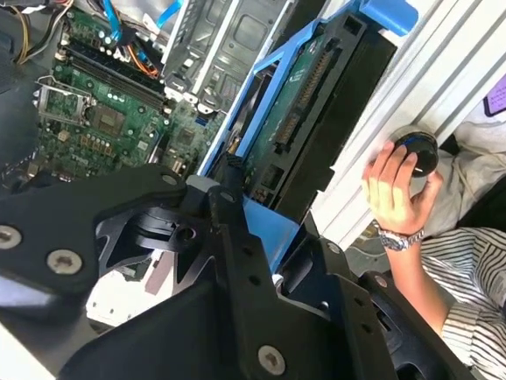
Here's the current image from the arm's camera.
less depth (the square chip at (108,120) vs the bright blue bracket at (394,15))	The bright blue bracket
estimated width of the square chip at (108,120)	4 cm
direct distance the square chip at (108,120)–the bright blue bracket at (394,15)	45 cm
